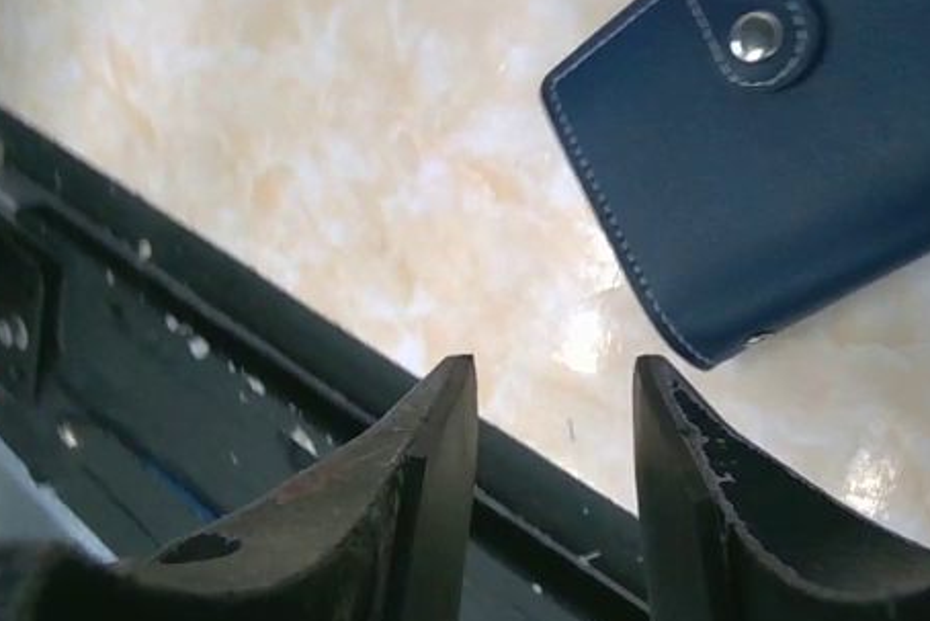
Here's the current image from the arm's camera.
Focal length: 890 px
To place a caption next to the wallet at (881, 56) inside the gap between the wallet at (881, 56) and the gripper, should it sit to the right or left of the wallet at (881, 56)?
[A] right
[B] left
[B]
Scanning sideways across the image, starting from which edge, left or right, would the wallet at (881, 56) turn up sooner?
[A] right
[B] left
[A]
